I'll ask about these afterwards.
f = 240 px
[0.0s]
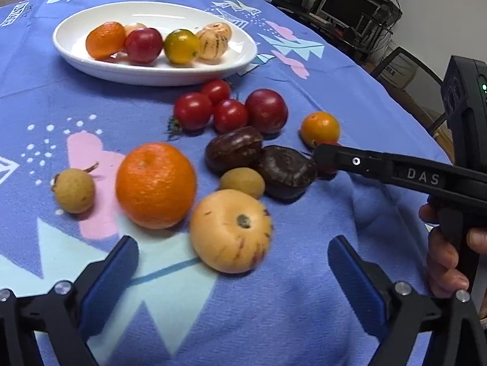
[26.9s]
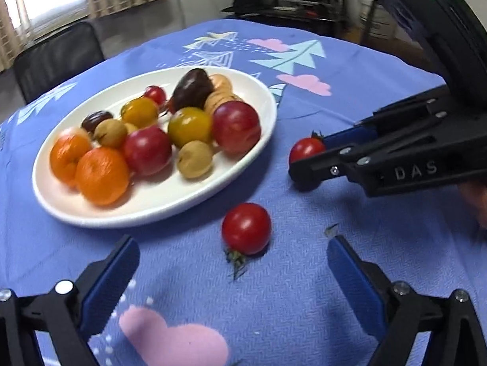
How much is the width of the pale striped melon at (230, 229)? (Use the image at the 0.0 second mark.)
My estimate is 41 millimetres.
